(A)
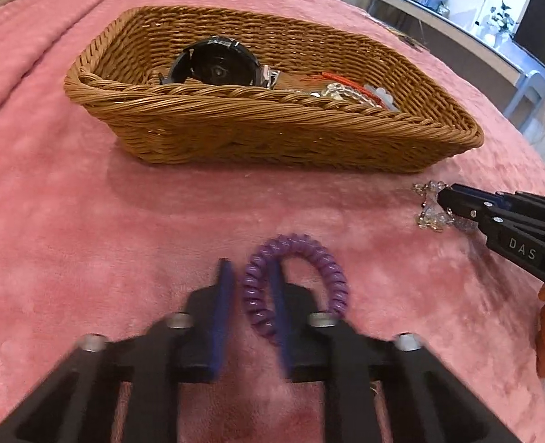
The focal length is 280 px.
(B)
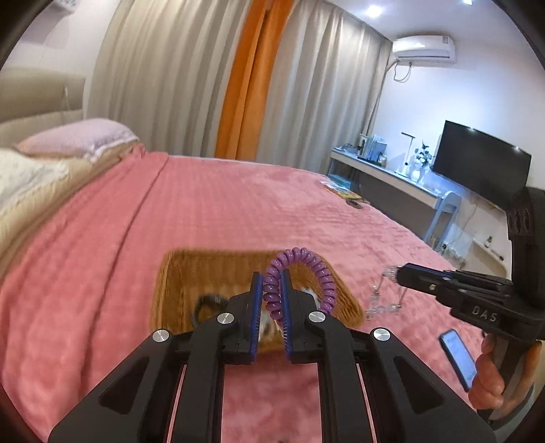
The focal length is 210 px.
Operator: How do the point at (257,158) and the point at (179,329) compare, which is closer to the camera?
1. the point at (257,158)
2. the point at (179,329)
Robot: 2
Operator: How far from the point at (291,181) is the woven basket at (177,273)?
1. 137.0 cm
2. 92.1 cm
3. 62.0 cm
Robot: 2
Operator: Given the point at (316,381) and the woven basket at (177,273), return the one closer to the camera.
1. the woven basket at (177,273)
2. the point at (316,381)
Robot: 2
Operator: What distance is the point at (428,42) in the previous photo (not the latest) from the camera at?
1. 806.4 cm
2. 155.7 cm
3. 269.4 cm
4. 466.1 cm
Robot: 2
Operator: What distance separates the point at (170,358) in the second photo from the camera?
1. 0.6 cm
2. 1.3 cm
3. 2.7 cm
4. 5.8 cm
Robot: 4
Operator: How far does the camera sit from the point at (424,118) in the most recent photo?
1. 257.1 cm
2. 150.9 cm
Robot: 2
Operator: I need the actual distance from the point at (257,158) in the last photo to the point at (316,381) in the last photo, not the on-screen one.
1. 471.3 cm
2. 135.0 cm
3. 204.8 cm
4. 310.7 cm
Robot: 3
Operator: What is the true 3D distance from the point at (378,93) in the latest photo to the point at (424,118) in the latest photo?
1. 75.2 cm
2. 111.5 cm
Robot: 1
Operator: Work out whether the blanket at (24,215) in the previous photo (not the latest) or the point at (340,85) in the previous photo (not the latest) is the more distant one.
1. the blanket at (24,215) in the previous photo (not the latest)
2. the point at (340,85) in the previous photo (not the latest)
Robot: 2
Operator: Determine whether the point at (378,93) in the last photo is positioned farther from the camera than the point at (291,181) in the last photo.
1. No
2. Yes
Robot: 2
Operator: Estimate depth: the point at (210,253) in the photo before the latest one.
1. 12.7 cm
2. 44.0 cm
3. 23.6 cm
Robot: 1
